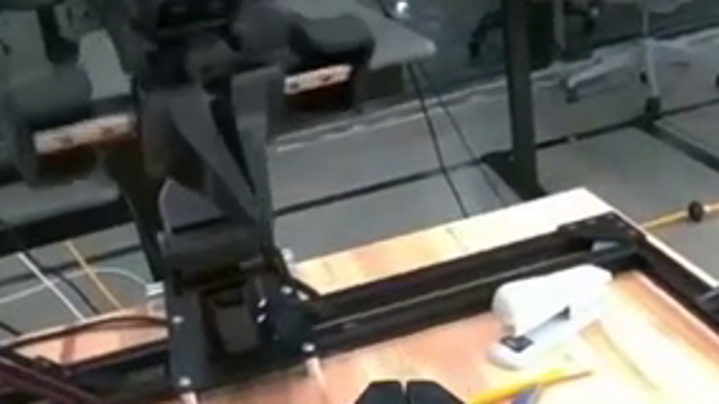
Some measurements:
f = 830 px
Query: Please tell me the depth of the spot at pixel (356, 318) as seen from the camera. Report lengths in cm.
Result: 73.9 centimetres
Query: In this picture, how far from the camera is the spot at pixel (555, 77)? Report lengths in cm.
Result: 377.5 centimetres
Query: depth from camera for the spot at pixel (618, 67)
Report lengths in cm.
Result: 372.5 centimetres
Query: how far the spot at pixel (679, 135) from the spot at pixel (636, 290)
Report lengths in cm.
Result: 279.8 centimetres
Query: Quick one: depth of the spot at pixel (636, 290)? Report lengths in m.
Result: 0.731 metres
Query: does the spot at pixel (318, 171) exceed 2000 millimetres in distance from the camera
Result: yes
